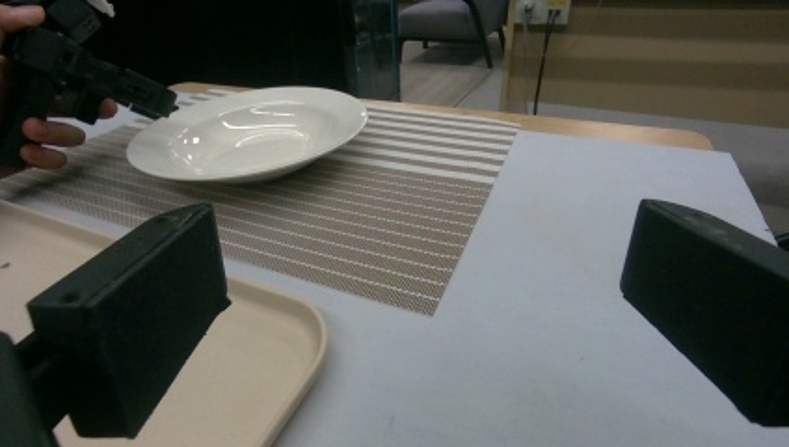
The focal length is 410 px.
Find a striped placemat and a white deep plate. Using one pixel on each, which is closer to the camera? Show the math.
Striped placemat: pixel (358, 226), depth ~ 29.4 cm
White deep plate: pixel (248, 135), depth ~ 42.5 cm
Comparison: 29.4 < 42.5
Closer: striped placemat
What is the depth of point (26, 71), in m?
0.317
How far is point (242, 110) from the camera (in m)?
0.437
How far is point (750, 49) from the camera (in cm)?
118.0
